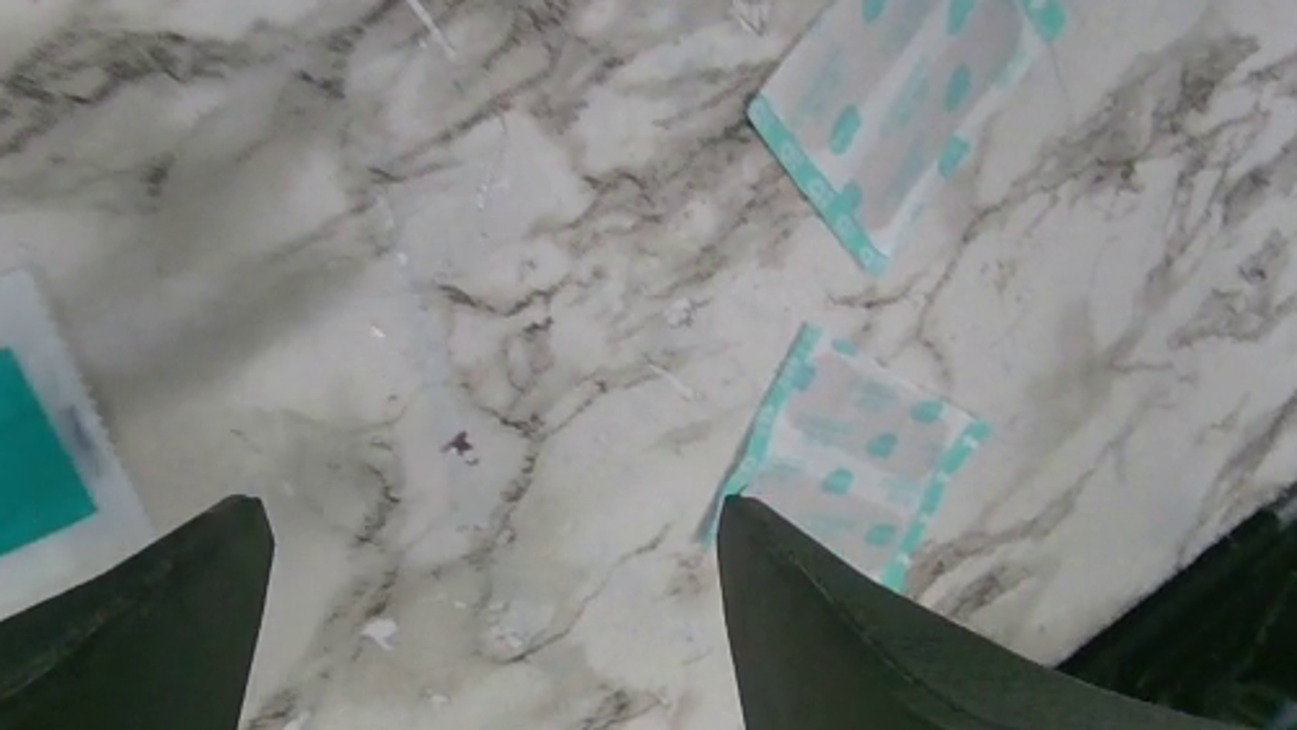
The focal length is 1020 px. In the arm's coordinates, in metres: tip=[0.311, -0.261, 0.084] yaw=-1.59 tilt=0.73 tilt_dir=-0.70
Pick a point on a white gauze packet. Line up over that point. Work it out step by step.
White gauze packet: pixel (873, 112)
Spot straight below the gripper: (339, 388)
Error right in the image ≈ 0.140 m
Error up in the image ≈ 0.051 m
Image right, in the arm's axes = (cos(yaw), sin(yaw)) = (cos(-1.59), sin(-1.59)) = (-0.019, -1.000)
Image up, in the arm's axes = (-sin(yaw), cos(yaw)) = (1.000, -0.019)
Move = error right × image right + error up × image up = 0.140 × (-0.019, -1.000) + 0.051 × (1.000, -0.019) = (0.048, -0.141) m
New position = tip + move = (0.311, -0.261) + (0.048, -0.141) = (0.359, -0.402) m
Distance to move = √(0.048² + (-0.141)²) = 0.149 m
Lined up before the move (within 0.02 m)? 0.149 ≥ 0.02, so no
